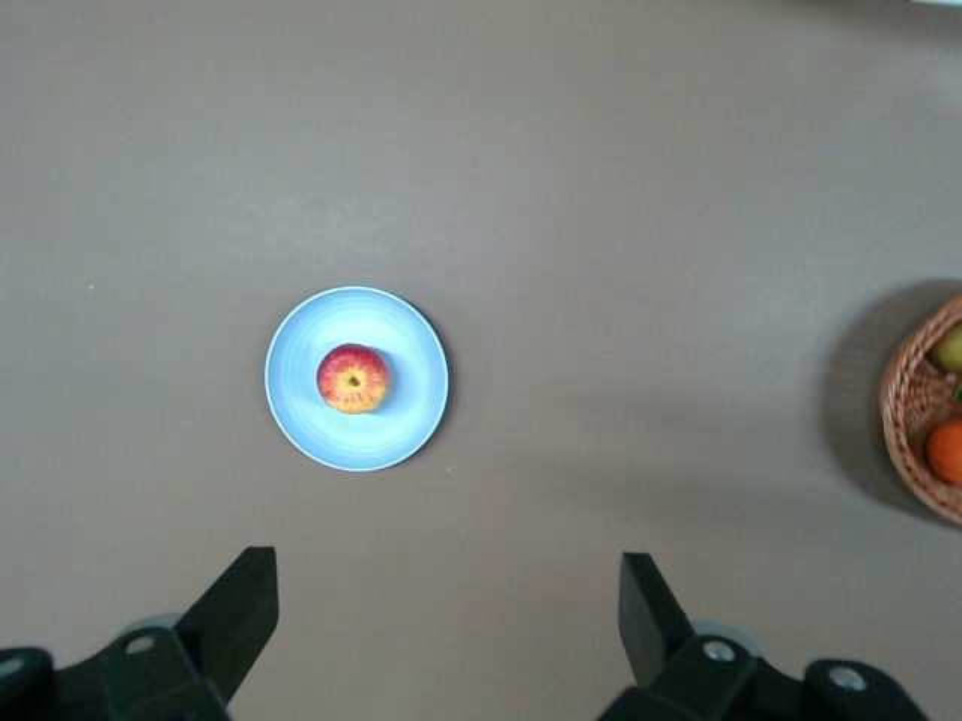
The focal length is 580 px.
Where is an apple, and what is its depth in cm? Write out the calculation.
Position in the image: (352, 371)
Edges: (317, 379), (388, 379)
Size in pixels = 388 − 317 = 71 px
Physical size ≈ 6.9 cm
Distance from the camera = focal length × physical size ÷ size in pixels = 580 × 6.9 ÷ 71 = 56.4 cm
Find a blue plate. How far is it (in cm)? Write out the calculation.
Position in the image: (369, 442)
Edges: (356, 287), (356, 470)
Size in pixels = 470 − 287 = 183 px
Physical size ≈ 19.8 cm
Distance from the camera = focal length × physical size ÷ size in pixels = 580 × 19.8 ÷ 183 = 62.8 cm
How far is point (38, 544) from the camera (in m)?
0.692
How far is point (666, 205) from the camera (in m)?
0.610
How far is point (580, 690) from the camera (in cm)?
66.7
